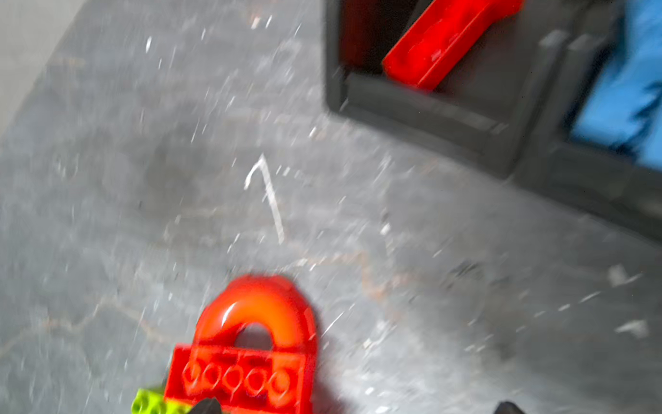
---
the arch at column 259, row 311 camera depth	21.3 cm
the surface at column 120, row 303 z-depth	27.9 cm
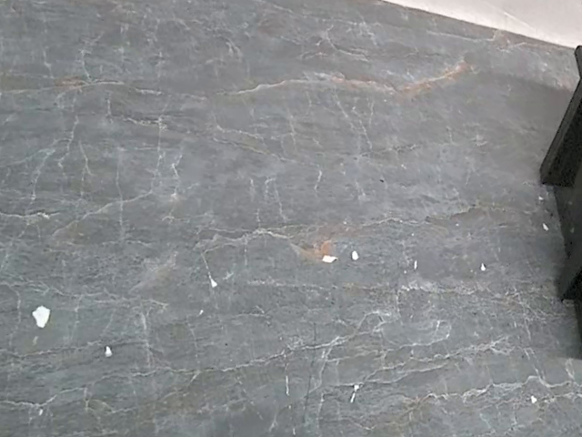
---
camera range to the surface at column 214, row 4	48.9 cm
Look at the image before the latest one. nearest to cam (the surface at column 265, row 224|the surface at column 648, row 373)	The surface at column 648, row 373
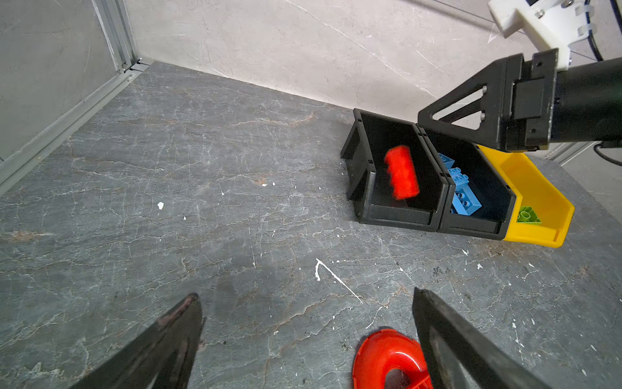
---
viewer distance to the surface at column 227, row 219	27.7 cm
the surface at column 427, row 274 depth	29.9 cm
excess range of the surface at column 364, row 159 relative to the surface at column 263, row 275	5.9 cm
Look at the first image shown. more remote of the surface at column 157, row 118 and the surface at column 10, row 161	The surface at column 10, row 161
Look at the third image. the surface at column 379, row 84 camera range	53.2 cm
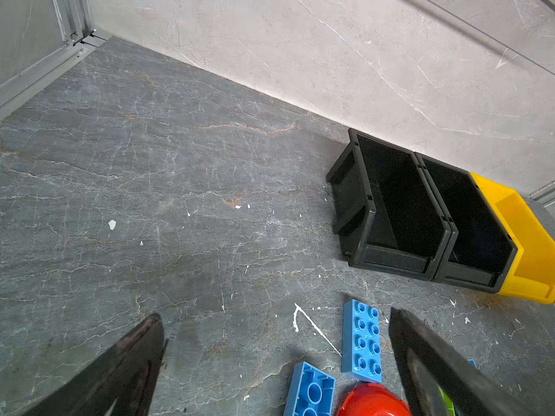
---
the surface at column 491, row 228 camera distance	34.0 cm
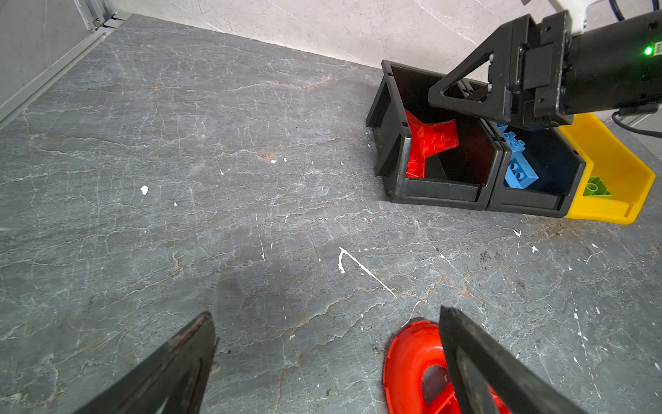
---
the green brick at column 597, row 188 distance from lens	32.2 cm
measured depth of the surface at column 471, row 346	7.8 cm
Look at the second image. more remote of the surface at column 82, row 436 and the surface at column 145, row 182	The surface at column 145, row 182
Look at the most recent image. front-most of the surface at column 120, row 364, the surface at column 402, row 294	The surface at column 120, row 364
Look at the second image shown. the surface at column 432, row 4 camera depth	54.3 cm
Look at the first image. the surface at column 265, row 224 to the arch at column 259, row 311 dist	6.1 cm
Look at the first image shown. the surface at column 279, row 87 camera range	28.0 cm
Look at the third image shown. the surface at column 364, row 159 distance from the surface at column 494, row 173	23.1 cm
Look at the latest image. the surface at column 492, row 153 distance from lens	26.0 cm
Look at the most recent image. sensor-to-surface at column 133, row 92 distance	29.5 cm
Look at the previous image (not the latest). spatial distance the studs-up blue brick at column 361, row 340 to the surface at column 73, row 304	25.9 cm
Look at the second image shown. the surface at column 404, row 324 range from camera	30.8 cm
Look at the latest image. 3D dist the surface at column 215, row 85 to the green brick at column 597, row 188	55.7 cm
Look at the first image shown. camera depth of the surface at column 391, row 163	22.2 cm
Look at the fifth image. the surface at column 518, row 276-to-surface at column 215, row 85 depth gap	6.9 cm
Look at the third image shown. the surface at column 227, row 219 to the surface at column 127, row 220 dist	10.7 cm
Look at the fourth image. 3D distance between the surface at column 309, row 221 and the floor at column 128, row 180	22.5 cm
